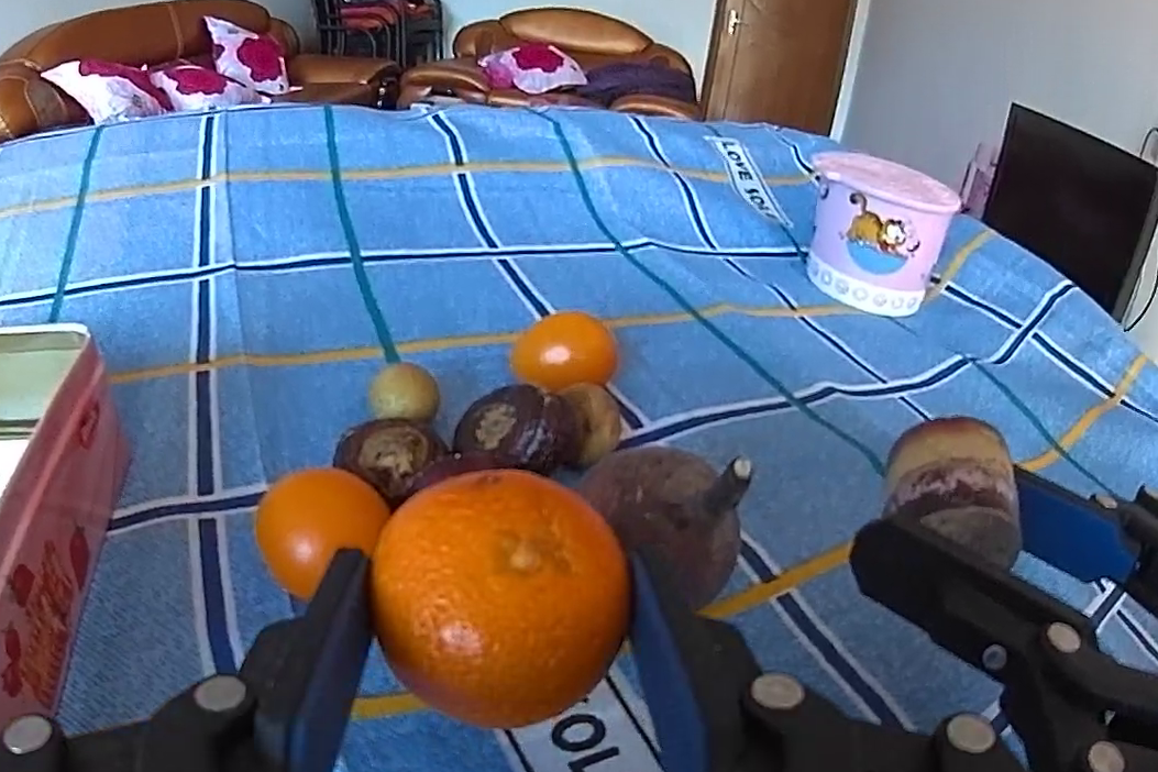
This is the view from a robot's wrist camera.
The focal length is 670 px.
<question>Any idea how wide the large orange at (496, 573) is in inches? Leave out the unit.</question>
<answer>1.7</answer>
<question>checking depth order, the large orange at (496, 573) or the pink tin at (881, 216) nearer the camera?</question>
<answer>large orange</answer>
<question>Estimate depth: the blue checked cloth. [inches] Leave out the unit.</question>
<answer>12.6</answer>
